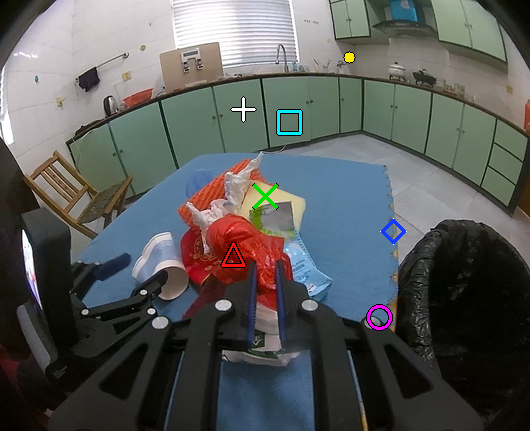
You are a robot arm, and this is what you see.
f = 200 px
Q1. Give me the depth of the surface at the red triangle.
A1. Its depth is about 0.138 metres.

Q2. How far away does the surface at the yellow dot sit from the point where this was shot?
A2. That's 2.093 metres.

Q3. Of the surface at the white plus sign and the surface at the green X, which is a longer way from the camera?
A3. The surface at the white plus sign is deeper.

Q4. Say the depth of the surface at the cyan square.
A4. 1.821 metres from the camera.

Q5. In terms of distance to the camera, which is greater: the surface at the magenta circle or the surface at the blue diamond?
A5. The surface at the blue diamond is more distant.

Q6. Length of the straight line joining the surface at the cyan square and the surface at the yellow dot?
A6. roughly 1.740 metres

